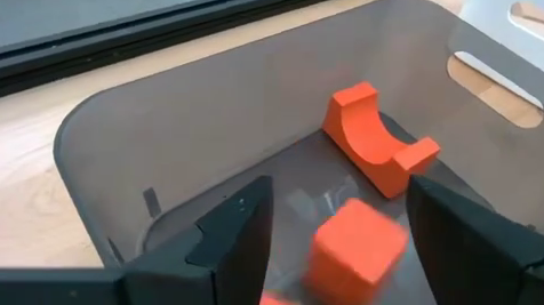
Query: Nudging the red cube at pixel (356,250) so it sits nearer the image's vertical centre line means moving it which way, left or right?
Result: Left
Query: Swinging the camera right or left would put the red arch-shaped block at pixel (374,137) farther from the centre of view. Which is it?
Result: Left
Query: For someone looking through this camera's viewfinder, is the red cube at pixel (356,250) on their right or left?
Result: Right
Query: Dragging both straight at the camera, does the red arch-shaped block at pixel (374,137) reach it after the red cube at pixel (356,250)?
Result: Yes
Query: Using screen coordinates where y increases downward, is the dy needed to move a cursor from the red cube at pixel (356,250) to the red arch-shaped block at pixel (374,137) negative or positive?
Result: Negative
